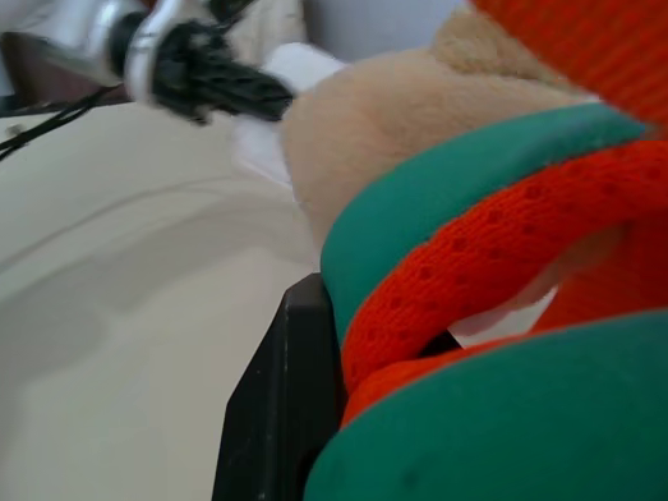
In the real scene, the spot at (74, 375) and the spot at (566, 174) are separated by 0.345 m, point to point.
The distance between the lens and the spot at (404, 95) is 0.106 m.
From the spot at (452, 70) to the spot at (107, 252) it is 0.386 m.
